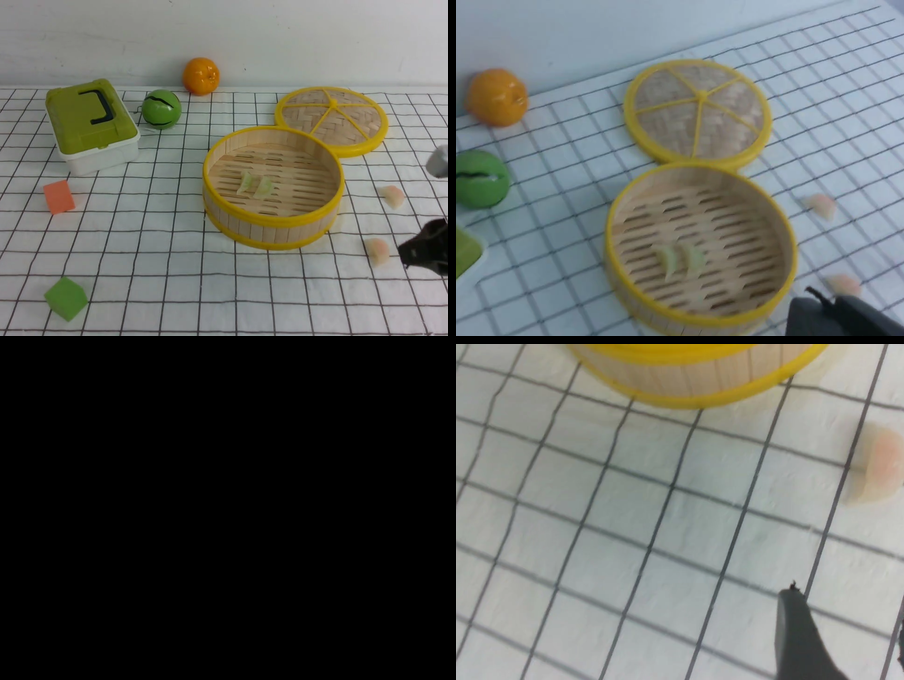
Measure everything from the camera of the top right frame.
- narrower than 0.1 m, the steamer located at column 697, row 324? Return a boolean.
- False
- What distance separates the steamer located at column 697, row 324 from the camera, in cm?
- 52.4 cm
